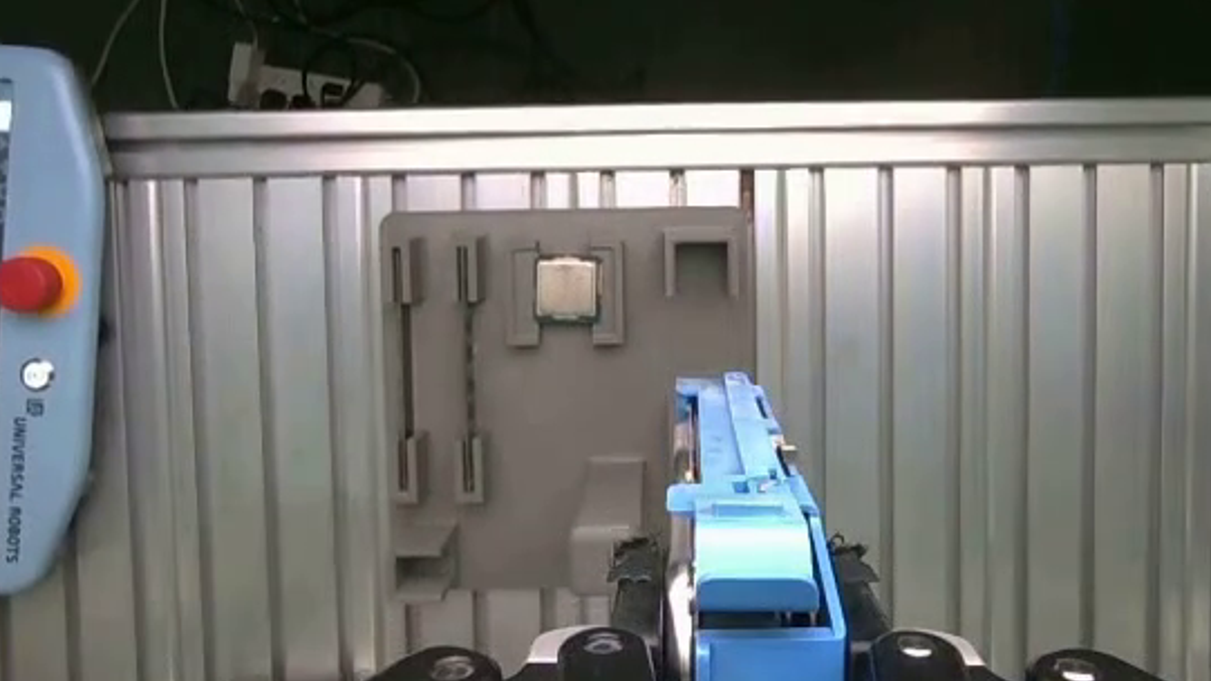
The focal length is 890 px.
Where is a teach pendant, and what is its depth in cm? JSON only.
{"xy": [12, 355], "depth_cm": 46.5}
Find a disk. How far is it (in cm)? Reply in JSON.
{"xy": [739, 489], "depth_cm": 15.6}
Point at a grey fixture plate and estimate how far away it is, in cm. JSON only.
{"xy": [641, 379], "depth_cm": 49.6}
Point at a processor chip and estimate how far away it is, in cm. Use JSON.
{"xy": [560, 287], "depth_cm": 48.3}
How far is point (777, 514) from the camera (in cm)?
14.0
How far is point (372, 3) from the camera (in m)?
1.308
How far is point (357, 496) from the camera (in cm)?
50.8
